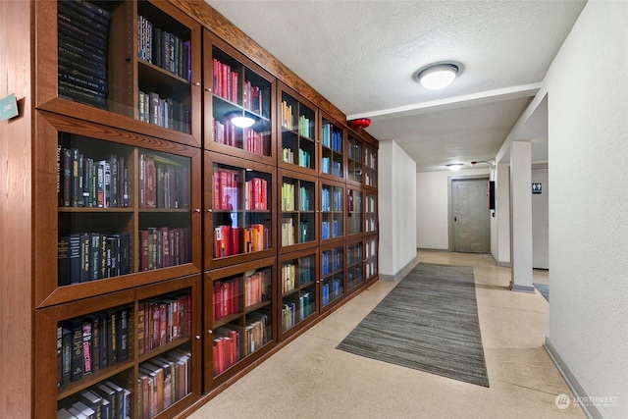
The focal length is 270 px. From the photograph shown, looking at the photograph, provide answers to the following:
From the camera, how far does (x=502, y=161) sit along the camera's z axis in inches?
214

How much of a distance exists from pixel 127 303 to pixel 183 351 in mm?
491

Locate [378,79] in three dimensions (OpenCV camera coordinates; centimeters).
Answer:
(62, -125, 265)

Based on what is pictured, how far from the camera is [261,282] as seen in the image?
2.26m

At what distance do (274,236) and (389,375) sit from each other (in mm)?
1378

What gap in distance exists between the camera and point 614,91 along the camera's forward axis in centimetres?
137

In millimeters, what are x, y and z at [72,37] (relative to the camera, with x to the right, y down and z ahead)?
(-1068, -758, 1214)

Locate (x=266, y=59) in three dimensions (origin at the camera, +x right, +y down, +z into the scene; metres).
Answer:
(-0.39, -1.23, 2.25)

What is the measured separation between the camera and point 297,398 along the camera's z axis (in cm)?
179

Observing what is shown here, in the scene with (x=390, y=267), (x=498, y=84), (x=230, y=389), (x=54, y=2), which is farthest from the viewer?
(x=390, y=267)

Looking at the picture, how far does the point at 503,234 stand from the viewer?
18.9ft

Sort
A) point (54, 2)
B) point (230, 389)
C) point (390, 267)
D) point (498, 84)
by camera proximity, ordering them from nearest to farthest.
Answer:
point (54, 2) → point (230, 389) → point (498, 84) → point (390, 267)

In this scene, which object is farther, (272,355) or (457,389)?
(272,355)

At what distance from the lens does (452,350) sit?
7.89 feet

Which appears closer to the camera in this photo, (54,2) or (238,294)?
(54,2)

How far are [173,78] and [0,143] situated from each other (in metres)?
0.84

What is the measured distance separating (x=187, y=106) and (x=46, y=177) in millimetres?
812

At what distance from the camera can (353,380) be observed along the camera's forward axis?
1987mm

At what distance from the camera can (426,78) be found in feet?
8.06

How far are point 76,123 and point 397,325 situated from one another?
121 inches

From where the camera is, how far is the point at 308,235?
2.89m

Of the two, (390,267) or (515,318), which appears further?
(390,267)

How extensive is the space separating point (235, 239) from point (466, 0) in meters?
2.12
